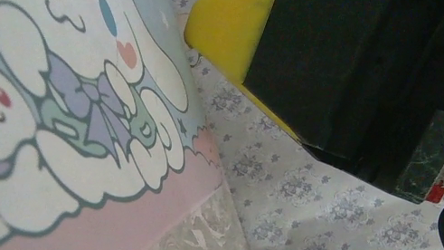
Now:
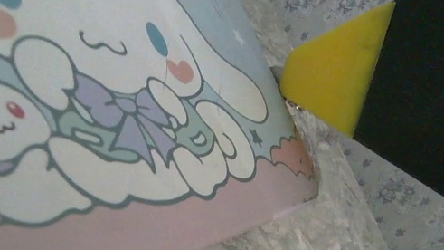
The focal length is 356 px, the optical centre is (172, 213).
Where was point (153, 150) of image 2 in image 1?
moved
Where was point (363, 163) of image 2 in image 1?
[223, 138]
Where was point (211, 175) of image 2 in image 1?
moved
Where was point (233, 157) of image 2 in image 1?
moved
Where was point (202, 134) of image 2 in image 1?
moved
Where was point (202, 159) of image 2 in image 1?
moved
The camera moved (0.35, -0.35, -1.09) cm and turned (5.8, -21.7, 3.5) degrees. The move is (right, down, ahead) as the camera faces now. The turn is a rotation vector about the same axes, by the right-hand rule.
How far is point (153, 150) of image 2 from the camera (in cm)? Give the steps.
In image 1: it moved, so can't triangulate
Depth ≈ 6.2 cm
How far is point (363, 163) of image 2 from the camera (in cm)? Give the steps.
In image 1: (223, 138)
Lens distortion: small
Without the rotation = (223, 138) rotated by (-5.8, 21.7, -3.5) degrees = (369, 160)
Disparity in x = 369 - 363 = 6 px, too small to triangulate
Depth ≈ 55.4 cm
